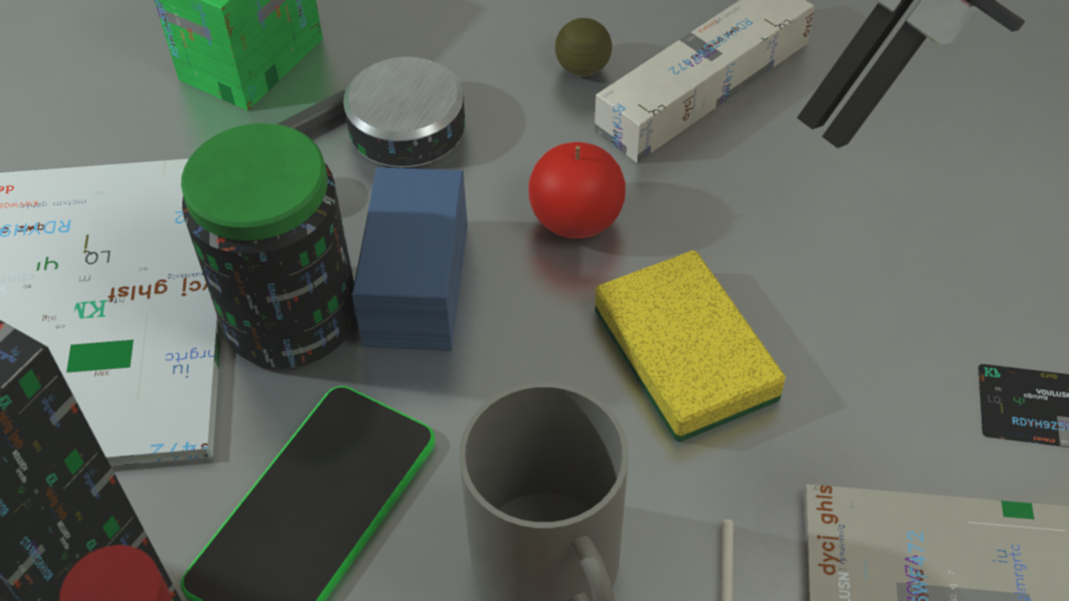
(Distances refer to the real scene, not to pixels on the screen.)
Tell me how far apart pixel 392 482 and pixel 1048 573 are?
1.214 ft

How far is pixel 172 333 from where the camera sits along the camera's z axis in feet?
2.675

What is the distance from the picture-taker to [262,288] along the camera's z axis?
74.0 cm

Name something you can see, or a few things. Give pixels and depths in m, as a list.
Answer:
- sponge (688, 345): 0.787 m
- phone (313, 504): 0.741 m

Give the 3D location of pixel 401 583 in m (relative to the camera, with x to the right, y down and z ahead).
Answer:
(-0.074, 0.158, 0.719)

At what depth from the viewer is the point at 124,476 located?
0.764 m

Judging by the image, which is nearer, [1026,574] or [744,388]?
[1026,574]

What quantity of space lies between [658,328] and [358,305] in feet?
0.605

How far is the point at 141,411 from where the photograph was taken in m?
0.779

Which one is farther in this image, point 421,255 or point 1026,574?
point 421,255

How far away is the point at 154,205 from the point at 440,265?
228 mm

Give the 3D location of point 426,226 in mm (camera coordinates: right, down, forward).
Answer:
(-68, -46, 808)

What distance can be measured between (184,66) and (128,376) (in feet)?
0.895

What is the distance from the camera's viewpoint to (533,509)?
29.23 inches

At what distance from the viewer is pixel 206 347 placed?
0.808 metres

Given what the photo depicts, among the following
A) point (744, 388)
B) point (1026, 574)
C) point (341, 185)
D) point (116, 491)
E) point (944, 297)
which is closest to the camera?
point (116, 491)

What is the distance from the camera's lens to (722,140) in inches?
36.59

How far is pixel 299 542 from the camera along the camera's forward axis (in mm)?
726
